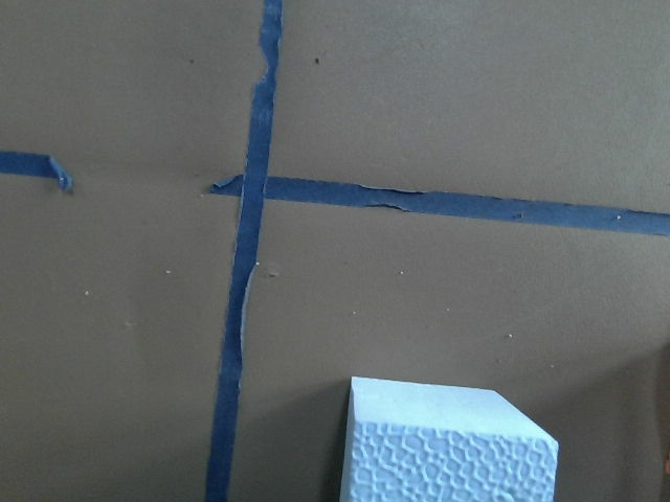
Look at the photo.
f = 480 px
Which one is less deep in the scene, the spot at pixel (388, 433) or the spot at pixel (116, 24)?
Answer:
spot at pixel (388, 433)
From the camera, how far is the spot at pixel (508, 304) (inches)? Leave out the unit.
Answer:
8.0
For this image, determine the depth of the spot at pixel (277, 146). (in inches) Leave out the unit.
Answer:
8.2
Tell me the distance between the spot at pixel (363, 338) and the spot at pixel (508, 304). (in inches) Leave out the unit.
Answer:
2.4
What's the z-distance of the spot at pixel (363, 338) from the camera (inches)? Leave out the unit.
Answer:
8.0
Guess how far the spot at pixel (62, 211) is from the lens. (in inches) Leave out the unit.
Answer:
8.2
